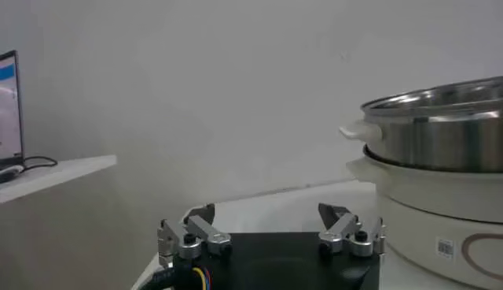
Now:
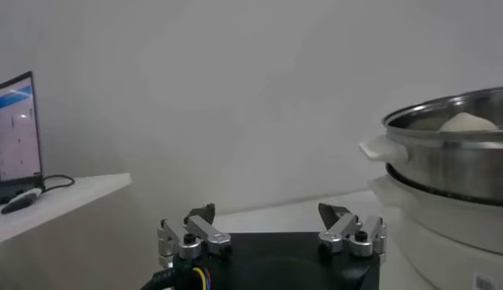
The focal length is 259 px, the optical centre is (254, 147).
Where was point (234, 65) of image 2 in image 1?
[223, 56]
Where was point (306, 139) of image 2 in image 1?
[290, 131]
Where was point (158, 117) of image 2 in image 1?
[145, 105]
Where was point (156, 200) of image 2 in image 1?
[139, 189]
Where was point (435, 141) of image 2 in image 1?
[407, 118]
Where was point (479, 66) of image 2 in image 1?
[449, 68]
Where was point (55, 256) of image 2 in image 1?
[29, 247]
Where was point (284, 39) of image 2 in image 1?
[271, 33]
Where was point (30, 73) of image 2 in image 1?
[14, 52]
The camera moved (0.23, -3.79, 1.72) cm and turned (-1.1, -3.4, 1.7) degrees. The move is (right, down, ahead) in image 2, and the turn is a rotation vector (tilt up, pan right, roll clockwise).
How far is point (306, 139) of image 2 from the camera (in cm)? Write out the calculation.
Same point in image 1: (290, 131)
Lens distortion: small
Corrected for the turn = (290, 131) rotated by (1.1, 3.4, -1.7) degrees = (305, 125)
Disparity in y = 125 - 139 = -14 px
Pixels from centre = 125 - 147 = -22 px
Depth = (focal length × move down - pixels from centre × move ahead) / disparity = (259 × (-3.79) - (-22) × 1.72) / (-14) = (-981.61 - (-37.84)) / (-14) = -943.77 / (-14) = 67.4 cm
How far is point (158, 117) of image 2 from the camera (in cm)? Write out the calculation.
Same point in image 1: (145, 105)
Lens distortion: small
Corrected for the turn = (145, 105) rotated by (1.1, 3.4, -1.7) degrees = (161, 104)
Disparity in y = 104 - 117 = -13 px
Pixels from centre = 104 - 147 = -43 px
Depth = (focal length × move down - pixels from centre × move ahead) / disparity = (259 × (-3.79) - (-43) × 1.72) / (-13) = (-981.61 - (-73.96)) / (-13) = -907.65 / (-13) = 69.8 cm
